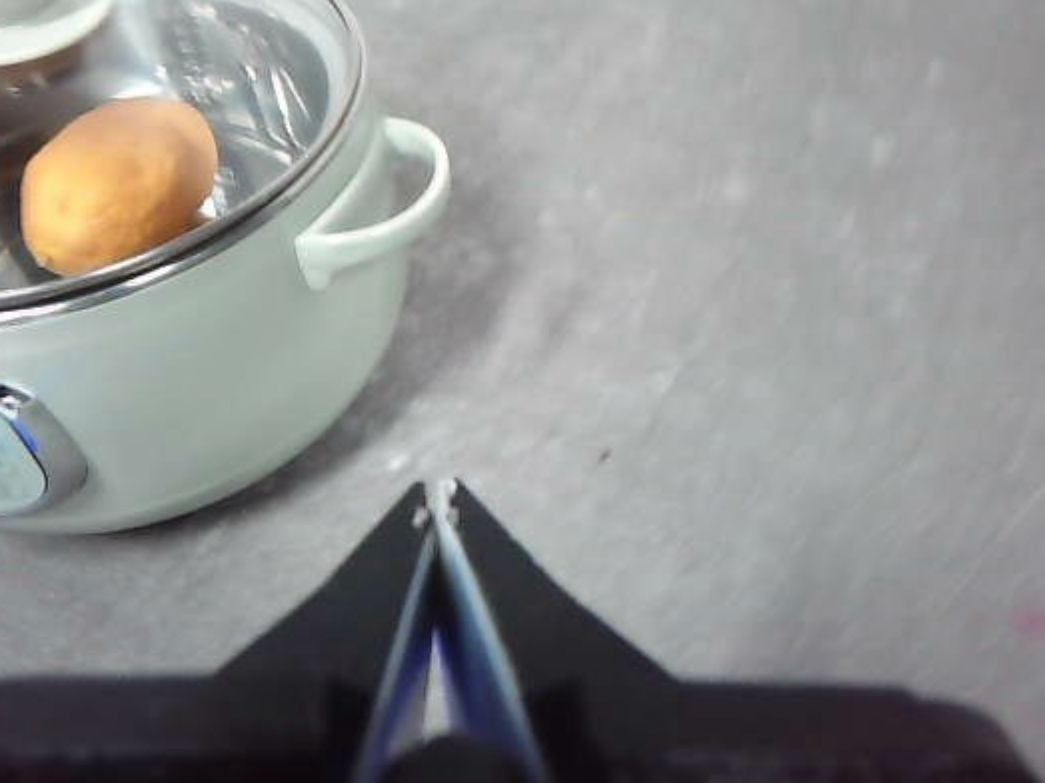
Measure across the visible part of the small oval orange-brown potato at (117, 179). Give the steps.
True size ≈ 8.5 cm
Edges: (20, 215), (215, 145)
Apparent size = √((215 − 20)² + (215 − 145)²) = 207 px
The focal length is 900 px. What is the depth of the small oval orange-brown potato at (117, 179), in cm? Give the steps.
Depth = focal length × true size / apparent size = 900 × 8.5 / 207 = 37.0 cm
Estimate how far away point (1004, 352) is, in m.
0.391
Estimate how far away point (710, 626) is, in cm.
32.2
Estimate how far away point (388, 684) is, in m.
0.085
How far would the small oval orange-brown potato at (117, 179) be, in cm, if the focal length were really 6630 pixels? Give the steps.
Depth = focal length × true size / apparent size = 6630 × 8.5 / 207 = 272.2 cm
